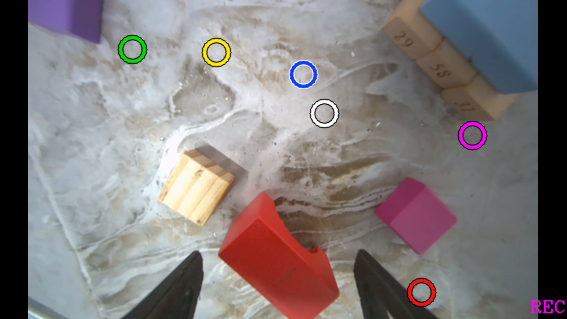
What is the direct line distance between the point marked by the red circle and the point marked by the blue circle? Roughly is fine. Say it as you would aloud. Six inches
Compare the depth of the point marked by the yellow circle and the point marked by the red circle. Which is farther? The point marked by the red circle
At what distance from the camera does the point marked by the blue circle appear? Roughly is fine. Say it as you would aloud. Four inches
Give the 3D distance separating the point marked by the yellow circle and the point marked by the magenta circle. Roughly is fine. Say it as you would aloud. Six inches
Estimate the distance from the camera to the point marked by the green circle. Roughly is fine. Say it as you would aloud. Four inches
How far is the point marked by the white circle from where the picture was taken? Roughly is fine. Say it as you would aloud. Four inches
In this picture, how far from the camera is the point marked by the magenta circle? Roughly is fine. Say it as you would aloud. Four inches
